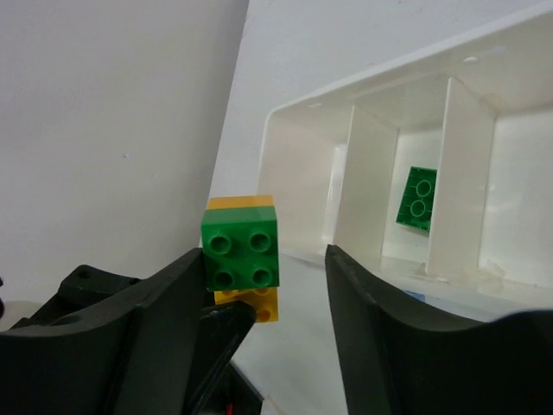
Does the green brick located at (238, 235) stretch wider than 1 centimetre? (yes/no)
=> yes
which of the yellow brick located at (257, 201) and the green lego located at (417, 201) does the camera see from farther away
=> green lego
